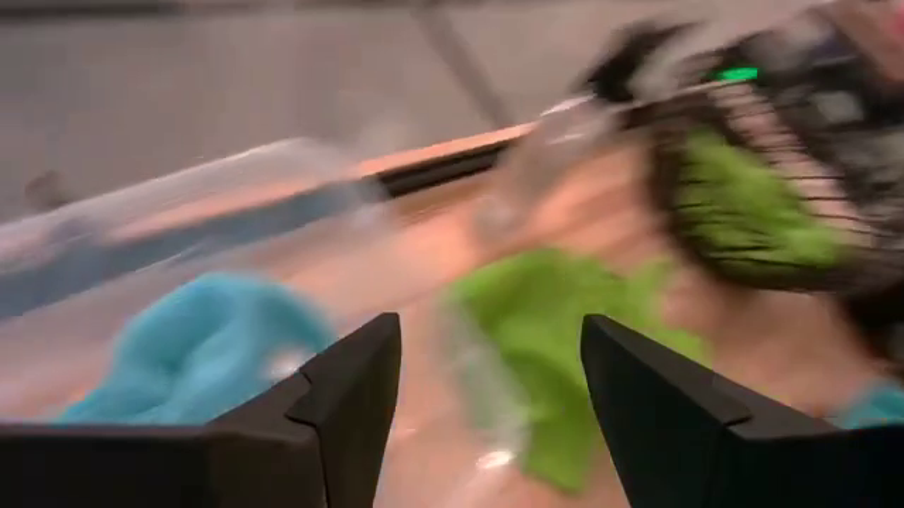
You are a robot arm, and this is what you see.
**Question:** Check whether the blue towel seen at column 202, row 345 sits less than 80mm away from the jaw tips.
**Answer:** no

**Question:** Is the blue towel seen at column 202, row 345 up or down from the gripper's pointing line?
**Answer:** down

